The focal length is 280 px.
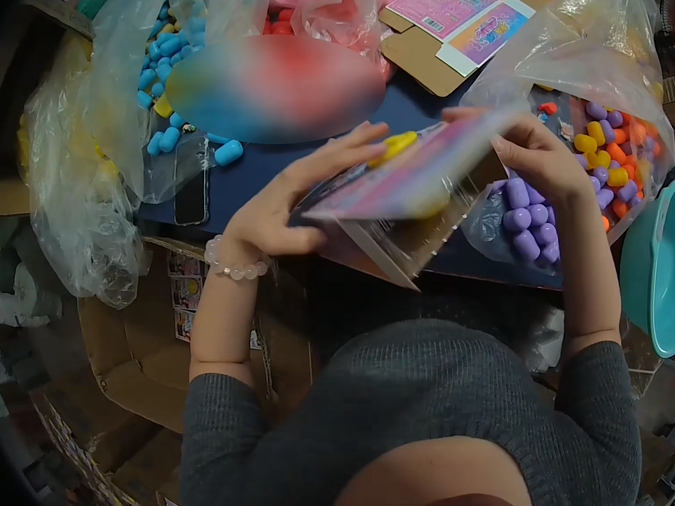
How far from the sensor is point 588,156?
0.30 meters

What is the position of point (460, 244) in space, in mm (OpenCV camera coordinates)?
(172, -12, 364)

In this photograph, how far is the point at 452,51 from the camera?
0.30 m

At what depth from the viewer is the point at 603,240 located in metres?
0.19

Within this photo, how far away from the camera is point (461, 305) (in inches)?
16.85

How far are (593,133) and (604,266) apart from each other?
29.7 centimetres

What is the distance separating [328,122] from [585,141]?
0.43m

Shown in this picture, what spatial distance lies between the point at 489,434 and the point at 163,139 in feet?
2.01

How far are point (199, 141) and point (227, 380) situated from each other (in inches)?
14.79

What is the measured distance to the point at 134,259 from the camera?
435 millimetres

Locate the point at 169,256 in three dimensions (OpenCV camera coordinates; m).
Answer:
(-0.658, 0.021, 0.939)

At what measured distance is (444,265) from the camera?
378 mm

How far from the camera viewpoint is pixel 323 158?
20.8 cm

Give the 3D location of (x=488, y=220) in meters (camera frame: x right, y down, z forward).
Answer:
(0.219, -0.046, 0.359)

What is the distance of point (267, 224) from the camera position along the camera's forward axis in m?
0.22

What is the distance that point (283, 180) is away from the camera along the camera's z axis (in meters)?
0.22
